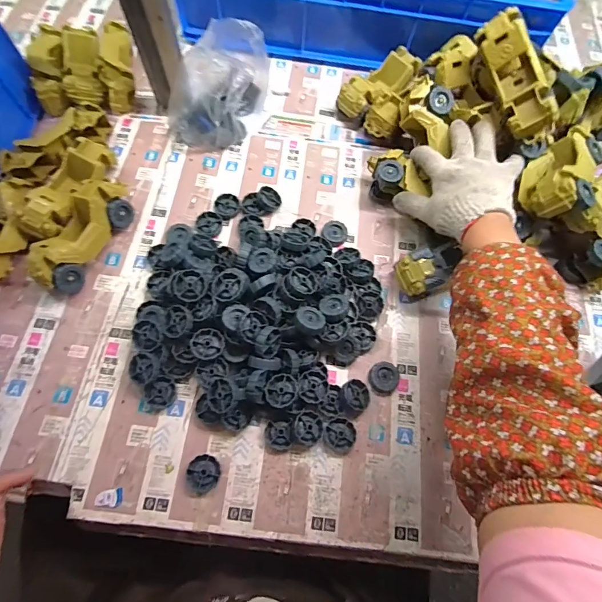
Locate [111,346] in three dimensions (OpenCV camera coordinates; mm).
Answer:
(-248, 60, 488)

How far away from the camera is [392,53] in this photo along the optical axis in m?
0.630

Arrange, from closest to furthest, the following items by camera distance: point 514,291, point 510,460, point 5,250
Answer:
point 510,460, point 514,291, point 5,250

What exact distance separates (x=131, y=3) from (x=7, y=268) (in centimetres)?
38.4

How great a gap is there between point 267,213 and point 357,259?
0.157 meters

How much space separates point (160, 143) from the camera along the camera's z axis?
0.611 m

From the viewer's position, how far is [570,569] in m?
0.199

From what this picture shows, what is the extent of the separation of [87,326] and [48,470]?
0.174m

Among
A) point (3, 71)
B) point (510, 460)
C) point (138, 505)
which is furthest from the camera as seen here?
point (3, 71)

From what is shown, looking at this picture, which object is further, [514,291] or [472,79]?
[472,79]

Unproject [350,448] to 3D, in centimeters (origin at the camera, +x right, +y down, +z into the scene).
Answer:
(6.1, 18.0, 45.6)

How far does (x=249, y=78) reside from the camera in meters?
0.542

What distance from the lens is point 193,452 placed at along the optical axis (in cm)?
44.7

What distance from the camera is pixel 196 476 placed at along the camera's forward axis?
16.91 inches

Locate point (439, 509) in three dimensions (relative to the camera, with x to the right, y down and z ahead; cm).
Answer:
(16.3, 24.4, 43.7)

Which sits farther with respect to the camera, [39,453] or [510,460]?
[39,453]

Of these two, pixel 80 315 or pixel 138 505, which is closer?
pixel 138 505

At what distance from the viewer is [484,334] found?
1.115 ft

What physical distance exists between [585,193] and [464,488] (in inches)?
15.51

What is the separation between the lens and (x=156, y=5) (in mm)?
482

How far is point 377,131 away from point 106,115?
439 mm

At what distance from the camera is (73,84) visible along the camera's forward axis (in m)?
0.585

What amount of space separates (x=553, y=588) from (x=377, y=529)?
0.259 m
